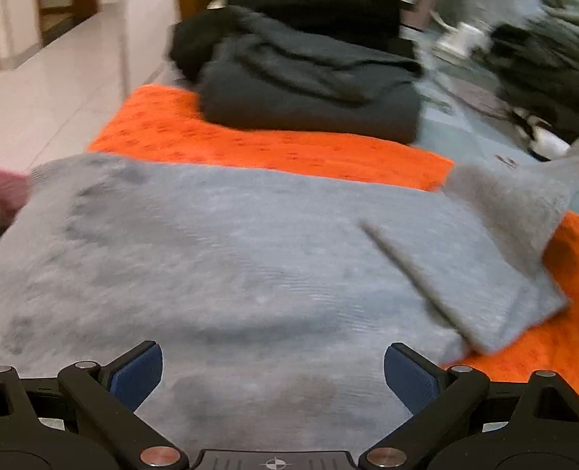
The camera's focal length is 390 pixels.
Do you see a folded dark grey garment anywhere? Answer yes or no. yes
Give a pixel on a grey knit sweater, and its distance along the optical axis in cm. (x=229, y=256), 23 centimeters
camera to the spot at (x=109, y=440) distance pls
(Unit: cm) approx. 6 centimeters
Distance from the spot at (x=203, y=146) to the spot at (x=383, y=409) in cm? approx. 24 centimeters
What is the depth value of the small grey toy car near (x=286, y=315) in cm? I can't spot any small grey toy car.
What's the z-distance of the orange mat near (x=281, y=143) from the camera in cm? approx. 33 centimeters
